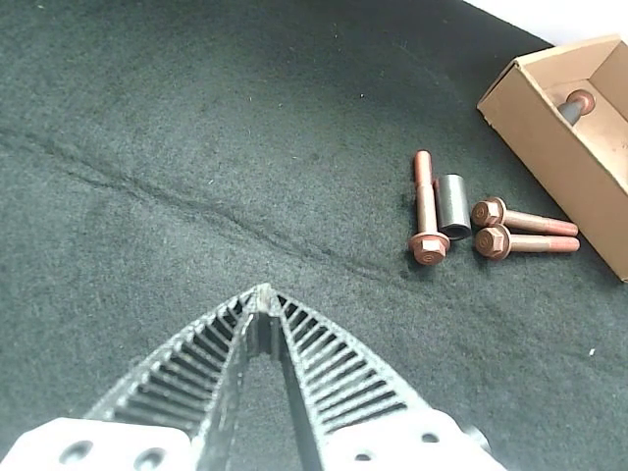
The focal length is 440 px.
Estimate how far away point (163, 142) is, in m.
0.219
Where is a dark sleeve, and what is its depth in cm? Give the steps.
Location: (451, 207)
Opposite edges: (449, 174), (455, 239)
Apparent size = √((455 − 449)² + (239 − 174)²) = 65 px
Real size ≈ 3.7 cm
Depth = focal length × real size / apparent size = 440 × 3.7 / 65 = 25.0 cm
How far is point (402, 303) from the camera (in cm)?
21.6
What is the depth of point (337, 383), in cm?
9.2
